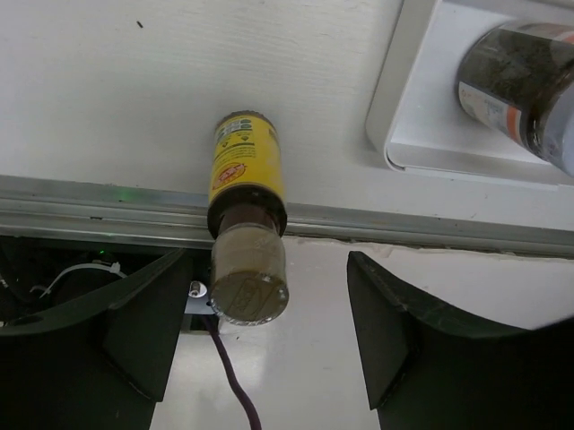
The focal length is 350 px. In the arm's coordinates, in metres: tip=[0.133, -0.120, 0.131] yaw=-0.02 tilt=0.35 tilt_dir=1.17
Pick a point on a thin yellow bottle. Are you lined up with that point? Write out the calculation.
Thin yellow bottle: at (244, 170)
Spot straight below the gripper: (267, 257)
Error right in the image ~ -0.007 m
Error up in the image ~ 0.026 m
Image right, in the arm's axes = (cos(yaw), sin(yaw)) = (cos(-0.02), sin(-0.02)) = (1.000, -0.020)
Image up, in the arm's axes = (-sin(yaw), cos(yaw)) = (0.020, 1.000)
Move = error right * image right + error up * image up = -0.007 * (1.000, -0.020) + 0.026 * (0.020, 1.000) = (-0.006, 0.026) m
New position = tip + move = (0.133, -0.120) + (-0.006, 0.026) = (0.127, -0.094) m
Distance to move = sqrt((-0.006)**2 + 0.026**2) = 0.027 m
Lined up (within 0.02 m)? 0.027 >= 0.02, so no
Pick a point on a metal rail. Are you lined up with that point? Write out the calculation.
Metal rail: at (90, 208)
Spot straight below the gripper: (267, 257)
Error right in the image ~ -0.129 m
Error up in the image ~ -0.046 m (measured parallel to the ground, though from here the point appears above the landing spot)
Image right, in the arm's axes = (cos(yaw), sin(yaw)) = (cos(-0.02), sin(-0.02)) = (1.000, -0.020)
Image up, in the arm's axes = (-sin(yaw), cos(yaw)) = (0.020, 1.000)
Move = error right * image right + error up * image up = -0.129 * (1.000, -0.020) + (-0.046) * (0.020, 1.000) = (-0.130, -0.043) m
New position = tip + move = (0.133, -0.120) + (-0.130, -0.043) = (0.003, -0.163) m
Distance to move = sqrt((-0.130)**2 + (-0.043)**2) = 0.137 m
Lined up (within 0.02 m)? 0.137 >= 0.02, so no
